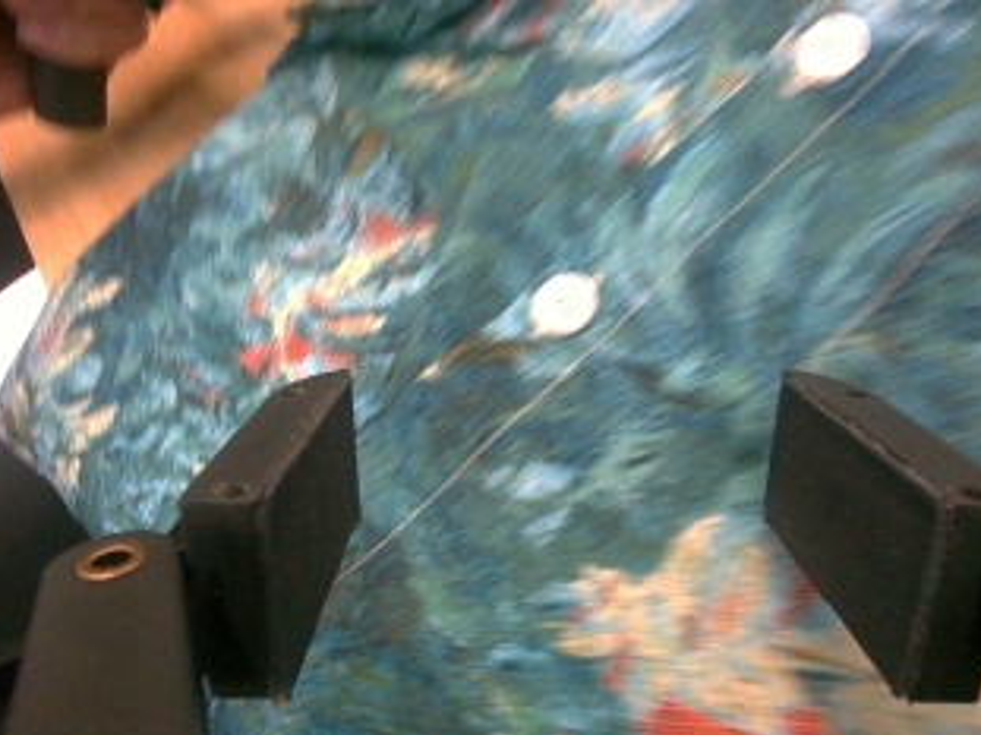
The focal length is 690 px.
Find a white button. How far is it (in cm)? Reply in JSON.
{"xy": [563, 307], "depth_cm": 14.3}
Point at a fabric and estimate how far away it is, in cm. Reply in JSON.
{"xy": [887, 228], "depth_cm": 12.4}
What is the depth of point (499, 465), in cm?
13.0
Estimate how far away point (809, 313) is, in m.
0.123
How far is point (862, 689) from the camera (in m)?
0.084
